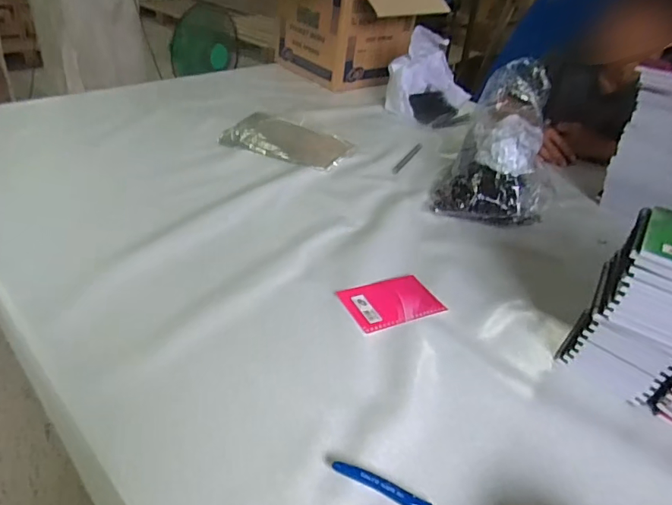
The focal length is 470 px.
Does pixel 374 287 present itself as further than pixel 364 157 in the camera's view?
No

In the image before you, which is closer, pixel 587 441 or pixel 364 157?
pixel 587 441

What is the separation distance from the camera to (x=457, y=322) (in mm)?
623

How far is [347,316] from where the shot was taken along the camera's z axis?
0.60 metres

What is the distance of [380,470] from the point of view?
0.44 metres

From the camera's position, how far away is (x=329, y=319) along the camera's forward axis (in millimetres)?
592

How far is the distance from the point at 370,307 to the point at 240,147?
1.699ft

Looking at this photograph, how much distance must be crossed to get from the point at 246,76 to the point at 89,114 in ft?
1.66

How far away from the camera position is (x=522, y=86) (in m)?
0.97

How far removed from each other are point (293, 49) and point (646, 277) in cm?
119.7

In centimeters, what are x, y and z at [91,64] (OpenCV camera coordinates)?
(-86.3, -66.3, 161.8)

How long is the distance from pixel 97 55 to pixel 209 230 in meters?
1.28

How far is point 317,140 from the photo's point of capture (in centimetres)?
103.2

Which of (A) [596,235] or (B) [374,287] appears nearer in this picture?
(B) [374,287]

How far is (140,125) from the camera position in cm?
103.2

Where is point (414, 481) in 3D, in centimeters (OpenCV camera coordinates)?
(7.2, 21.2, 44.4)

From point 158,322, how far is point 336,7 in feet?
3.22

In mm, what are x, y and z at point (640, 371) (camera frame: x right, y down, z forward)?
(332, 130, 537)

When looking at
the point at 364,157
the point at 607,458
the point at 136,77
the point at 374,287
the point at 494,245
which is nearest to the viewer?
the point at 607,458

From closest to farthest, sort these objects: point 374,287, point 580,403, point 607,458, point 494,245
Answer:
point 607,458 → point 580,403 → point 374,287 → point 494,245

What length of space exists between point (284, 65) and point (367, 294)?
1.06 m

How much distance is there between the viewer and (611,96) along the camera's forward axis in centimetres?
105.7

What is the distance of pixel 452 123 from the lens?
1230mm
